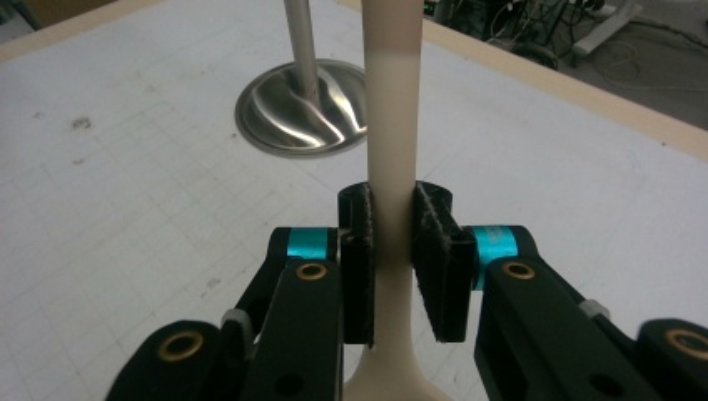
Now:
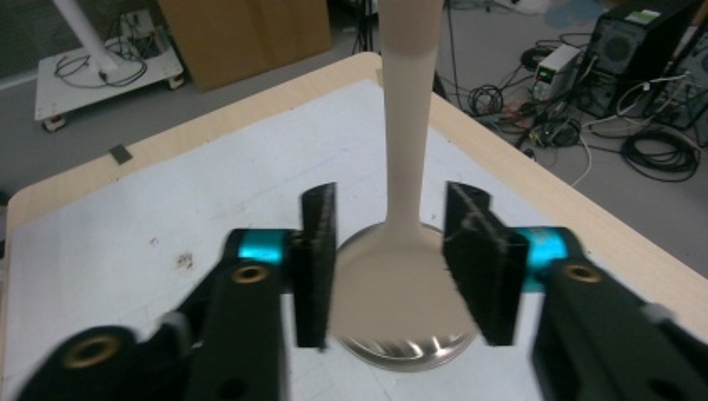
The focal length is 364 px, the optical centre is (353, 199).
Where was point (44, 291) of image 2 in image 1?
out of view
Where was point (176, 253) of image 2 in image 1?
[69, 119]
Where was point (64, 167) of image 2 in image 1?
out of view
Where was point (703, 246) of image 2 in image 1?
hidden
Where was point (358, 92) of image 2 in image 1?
out of view
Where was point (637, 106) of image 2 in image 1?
[507, 27]
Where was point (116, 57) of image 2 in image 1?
out of view
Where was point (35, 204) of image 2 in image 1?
out of view
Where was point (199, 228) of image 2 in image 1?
[92, 97]
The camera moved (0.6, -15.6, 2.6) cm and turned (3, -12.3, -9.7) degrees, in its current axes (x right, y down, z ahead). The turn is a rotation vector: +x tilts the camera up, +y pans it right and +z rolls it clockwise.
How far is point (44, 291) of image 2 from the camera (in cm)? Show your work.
Match in image 1: out of view, so can't triangulate
Depth by eye ≈ 37.0 cm
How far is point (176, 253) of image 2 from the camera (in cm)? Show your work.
Match in image 1: (69, 119)
Lens distortion: small
Corrected for the turn = (69, 119) rotated by (-3, 12.3, 9.7) degrees = (193, 113)
Disparity in y = 113 − 253 = -140 px
Pixels from centre = 113 − 199 = -86 px
Depth = (focal length × move down − pixels from centre × move ahead) ÷ disparity = (364 × (-15.6) − (-86) × 2.6) ÷ (-140) = (-5678.4 − (-223.6)) ÷ (-140) = -5454.8 ÷ (-140) = 39.0 cm
